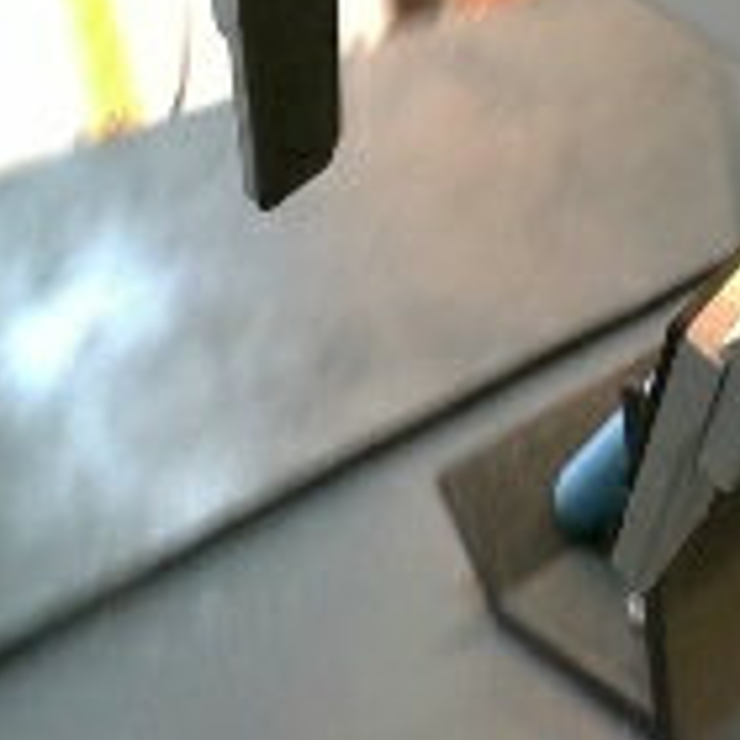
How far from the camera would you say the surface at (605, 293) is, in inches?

18.8 inches

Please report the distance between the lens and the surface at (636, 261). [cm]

49.3 centimeters

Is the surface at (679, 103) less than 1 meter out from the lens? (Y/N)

Y

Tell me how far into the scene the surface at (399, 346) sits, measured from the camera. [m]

0.438 meters

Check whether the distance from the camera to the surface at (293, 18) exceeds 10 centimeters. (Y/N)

Y

